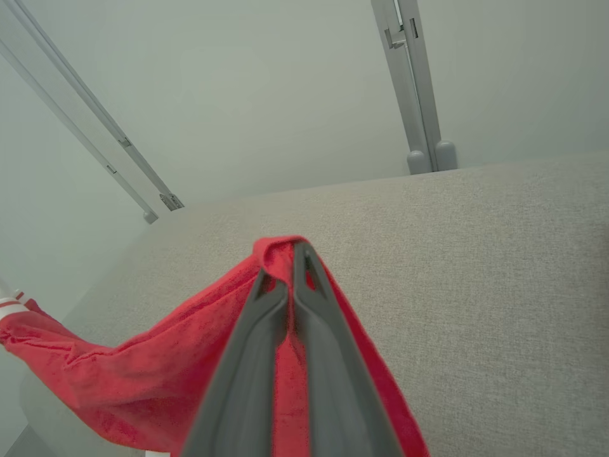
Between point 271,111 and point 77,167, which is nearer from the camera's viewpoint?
point 271,111

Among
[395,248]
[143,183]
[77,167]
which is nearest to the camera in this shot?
[395,248]

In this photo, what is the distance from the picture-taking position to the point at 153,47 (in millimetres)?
738

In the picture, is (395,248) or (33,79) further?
(33,79)

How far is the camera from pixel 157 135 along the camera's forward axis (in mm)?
960

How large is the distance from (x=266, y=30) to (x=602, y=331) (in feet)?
2.257

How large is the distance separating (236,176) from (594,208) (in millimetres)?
841

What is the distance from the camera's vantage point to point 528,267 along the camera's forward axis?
27.6cm

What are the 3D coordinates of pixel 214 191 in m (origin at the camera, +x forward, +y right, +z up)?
(1.065, -0.313, 0.129)

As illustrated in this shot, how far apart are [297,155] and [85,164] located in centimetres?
72.0

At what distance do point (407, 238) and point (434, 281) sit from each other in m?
0.064

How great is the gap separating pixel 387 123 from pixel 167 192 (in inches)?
33.51

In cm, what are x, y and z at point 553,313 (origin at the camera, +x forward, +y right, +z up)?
(24.3, 18.6, -6.3)

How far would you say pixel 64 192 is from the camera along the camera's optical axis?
91.9 cm

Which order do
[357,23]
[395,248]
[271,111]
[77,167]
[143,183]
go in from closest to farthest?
[395,248] < [357,23] < [271,111] < [77,167] < [143,183]

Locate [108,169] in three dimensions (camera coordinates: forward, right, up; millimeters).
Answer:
(1032, -684, 207)

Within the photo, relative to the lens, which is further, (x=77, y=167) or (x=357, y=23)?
(x=77, y=167)

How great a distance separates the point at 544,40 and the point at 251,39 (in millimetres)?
524

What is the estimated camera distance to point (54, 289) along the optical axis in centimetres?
89.0

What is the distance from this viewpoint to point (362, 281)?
13.16 inches

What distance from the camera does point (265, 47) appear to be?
2.155 ft

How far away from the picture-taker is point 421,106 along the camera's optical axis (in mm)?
644

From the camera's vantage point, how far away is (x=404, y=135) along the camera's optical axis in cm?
69.5
